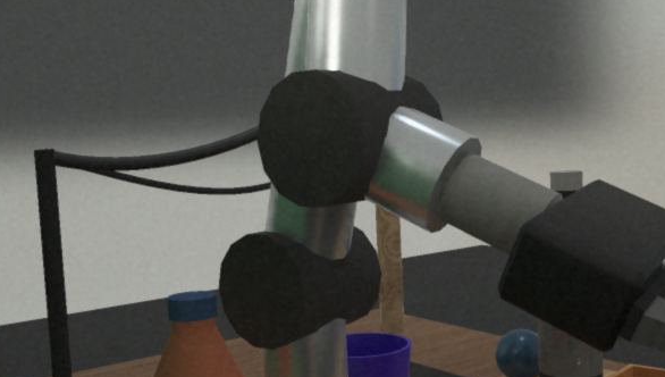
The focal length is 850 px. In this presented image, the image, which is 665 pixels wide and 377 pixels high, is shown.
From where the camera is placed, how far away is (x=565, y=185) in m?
0.78

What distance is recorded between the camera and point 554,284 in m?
0.39

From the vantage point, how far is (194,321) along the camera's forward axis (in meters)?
0.51

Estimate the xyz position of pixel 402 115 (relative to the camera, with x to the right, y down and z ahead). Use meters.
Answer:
(0.039, -0.041, 0.472)

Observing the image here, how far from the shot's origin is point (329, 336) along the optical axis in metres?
0.56

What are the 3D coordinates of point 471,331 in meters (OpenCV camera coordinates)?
(0.189, 0.194, 1.147)

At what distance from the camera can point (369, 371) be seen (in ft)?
2.10

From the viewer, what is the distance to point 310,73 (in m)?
0.47

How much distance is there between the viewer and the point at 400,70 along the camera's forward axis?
0.49m

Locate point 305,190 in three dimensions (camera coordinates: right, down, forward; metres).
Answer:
(-0.015, 0.001, 0.475)

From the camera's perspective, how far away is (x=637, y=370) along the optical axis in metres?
0.85

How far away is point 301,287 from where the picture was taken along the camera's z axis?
0.53m
